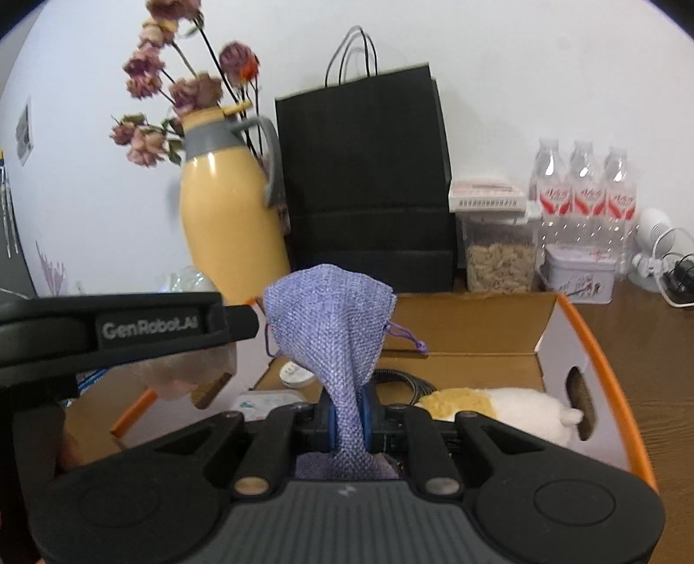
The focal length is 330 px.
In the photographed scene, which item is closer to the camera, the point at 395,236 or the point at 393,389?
the point at 393,389

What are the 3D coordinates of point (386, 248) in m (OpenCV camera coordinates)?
(0.059, -0.050, 0.479)

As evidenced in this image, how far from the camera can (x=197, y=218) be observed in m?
0.394

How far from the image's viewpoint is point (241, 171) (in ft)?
1.300

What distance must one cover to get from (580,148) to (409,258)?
34.0 centimetres

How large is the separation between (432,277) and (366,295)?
1.080ft

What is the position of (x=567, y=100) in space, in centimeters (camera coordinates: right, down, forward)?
(35.7, -31.0, 37.8)

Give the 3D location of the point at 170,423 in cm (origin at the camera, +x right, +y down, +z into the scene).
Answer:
(-14.5, 11.2, 21.8)

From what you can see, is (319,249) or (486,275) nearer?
(486,275)

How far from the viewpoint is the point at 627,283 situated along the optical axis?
0.397 m

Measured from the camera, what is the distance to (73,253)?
112.3 cm

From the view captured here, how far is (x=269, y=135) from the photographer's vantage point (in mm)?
373

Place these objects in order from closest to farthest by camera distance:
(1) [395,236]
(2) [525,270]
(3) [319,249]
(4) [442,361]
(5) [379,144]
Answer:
(4) [442,361]
(2) [525,270]
(5) [379,144]
(1) [395,236]
(3) [319,249]

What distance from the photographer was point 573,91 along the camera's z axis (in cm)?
36.7

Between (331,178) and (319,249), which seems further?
(319,249)

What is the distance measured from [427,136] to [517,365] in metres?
0.302

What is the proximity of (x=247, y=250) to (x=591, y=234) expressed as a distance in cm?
51.7

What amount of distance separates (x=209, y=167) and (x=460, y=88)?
408 millimetres

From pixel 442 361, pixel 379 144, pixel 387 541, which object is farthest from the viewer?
pixel 379 144

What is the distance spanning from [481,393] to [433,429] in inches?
5.25

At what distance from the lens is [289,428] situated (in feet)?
0.261

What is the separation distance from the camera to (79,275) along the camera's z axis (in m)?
1.165

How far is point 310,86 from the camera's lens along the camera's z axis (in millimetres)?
526
